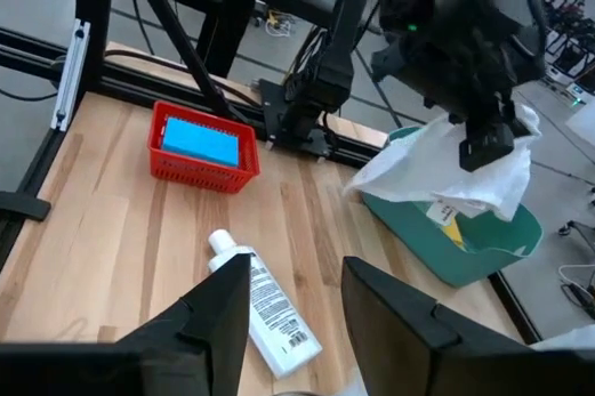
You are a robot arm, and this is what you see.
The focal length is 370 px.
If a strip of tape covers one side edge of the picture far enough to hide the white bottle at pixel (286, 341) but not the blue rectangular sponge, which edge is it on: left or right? right
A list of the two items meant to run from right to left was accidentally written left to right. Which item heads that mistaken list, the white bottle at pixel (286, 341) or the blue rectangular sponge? the blue rectangular sponge
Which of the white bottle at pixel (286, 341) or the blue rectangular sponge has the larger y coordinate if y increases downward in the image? the white bottle
